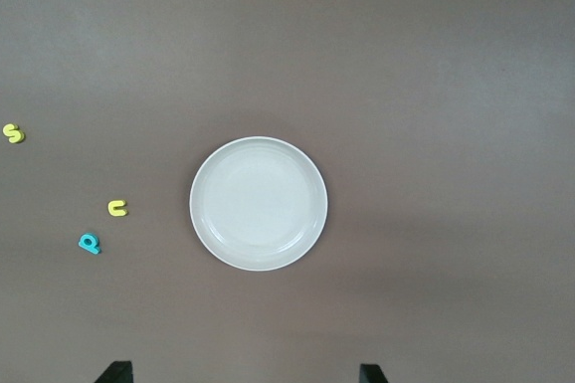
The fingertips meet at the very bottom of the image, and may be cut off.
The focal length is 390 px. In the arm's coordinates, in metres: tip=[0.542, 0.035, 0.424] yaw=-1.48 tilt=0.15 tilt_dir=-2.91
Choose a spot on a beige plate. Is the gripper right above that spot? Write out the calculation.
Beige plate: pixel (260, 203)
Spot straight below the gripper: (258, 198)
Gap right in the picture ≈ 0.001 m
Gap up in the picture ≈ -0.007 m
Picture right, in the arm's axes = (cos(yaw), sin(yaw)) = (cos(-1.48), sin(-1.48)) = (0.091, -0.996)
Picture up, in the arm's axes = (-sin(yaw), cos(yaw)) = (0.996, 0.091)
Move = gap right × picture right + gap up × picture up = 0.001 × (0.091, -0.996) + (-0.007) × (0.996, 0.091) = (-0.007, -0.002) m
Target = tip + move = (0.542, 0.035) + (-0.007, -0.002) = (0.535, 0.033) m
Length of the move = √((-0.007)² + (-0.002)²) = 0.007 m
Lined up (within 0.02 m)? 0.007 < 0.02, so yes
